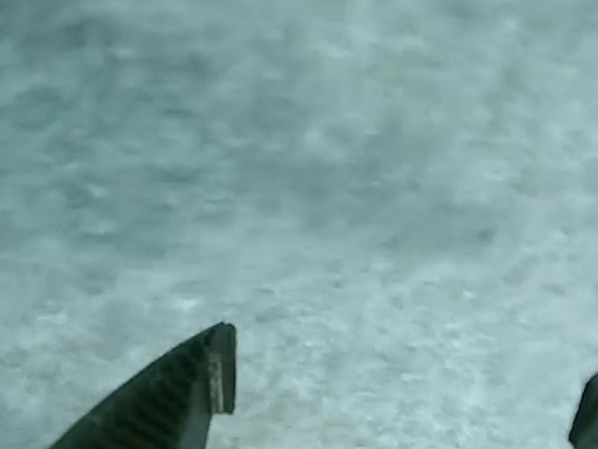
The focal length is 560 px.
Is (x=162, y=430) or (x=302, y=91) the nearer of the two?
(x=162, y=430)

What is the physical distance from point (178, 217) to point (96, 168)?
0.022 meters

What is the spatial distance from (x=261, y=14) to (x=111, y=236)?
6.3cm

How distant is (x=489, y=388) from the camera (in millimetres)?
156

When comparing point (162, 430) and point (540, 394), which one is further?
point (540, 394)

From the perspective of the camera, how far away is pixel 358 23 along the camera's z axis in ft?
0.394

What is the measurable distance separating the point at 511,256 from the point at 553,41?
5.1cm

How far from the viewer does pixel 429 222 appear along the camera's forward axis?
139 millimetres

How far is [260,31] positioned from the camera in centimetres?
12.0

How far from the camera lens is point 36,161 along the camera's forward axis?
0.129 m

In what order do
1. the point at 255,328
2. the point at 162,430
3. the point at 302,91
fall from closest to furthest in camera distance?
the point at 162,430 → the point at 302,91 → the point at 255,328

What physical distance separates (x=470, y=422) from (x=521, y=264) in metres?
0.049

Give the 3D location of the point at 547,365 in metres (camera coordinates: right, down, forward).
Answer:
(0.067, 0.038, 0.154)

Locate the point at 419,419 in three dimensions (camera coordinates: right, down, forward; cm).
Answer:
(3.4, 5.5, 15.9)

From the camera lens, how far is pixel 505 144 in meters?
0.132

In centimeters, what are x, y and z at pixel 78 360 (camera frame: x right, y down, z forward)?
(-5.9, 3.6, 14.7)

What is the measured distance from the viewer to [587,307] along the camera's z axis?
0.149m

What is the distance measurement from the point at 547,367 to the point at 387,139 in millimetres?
79

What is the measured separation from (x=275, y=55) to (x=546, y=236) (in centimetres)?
7.9

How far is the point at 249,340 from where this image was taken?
0.484ft

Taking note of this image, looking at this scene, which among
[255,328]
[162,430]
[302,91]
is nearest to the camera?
[162,430]

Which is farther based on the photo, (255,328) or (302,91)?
(255,328)

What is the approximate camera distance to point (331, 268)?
14.2 centimetres
